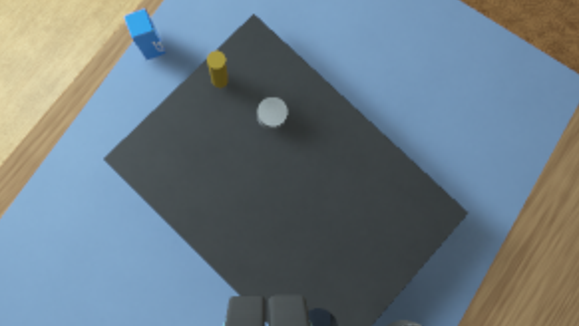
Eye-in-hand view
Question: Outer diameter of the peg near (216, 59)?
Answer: 1 centimeter

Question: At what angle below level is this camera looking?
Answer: 82 degrees

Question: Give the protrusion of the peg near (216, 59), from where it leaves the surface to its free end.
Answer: 5 centimeters

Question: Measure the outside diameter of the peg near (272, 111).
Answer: 2 centimeters

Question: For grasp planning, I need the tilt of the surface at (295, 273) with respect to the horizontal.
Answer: 0 degrees

